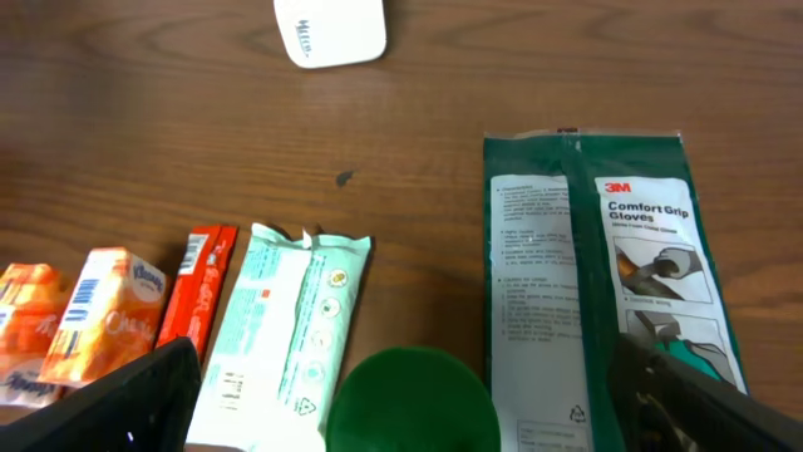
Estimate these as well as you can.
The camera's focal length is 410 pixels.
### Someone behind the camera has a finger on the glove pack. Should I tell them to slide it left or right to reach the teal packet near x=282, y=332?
left

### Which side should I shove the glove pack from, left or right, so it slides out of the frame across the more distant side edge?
right

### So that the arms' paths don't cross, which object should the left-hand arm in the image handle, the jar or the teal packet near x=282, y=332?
the teal packet

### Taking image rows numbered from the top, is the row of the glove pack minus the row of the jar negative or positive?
negative

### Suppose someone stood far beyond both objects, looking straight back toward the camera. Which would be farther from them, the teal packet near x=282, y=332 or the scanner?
the teal packet

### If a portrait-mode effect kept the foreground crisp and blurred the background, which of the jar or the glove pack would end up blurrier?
the glove pack

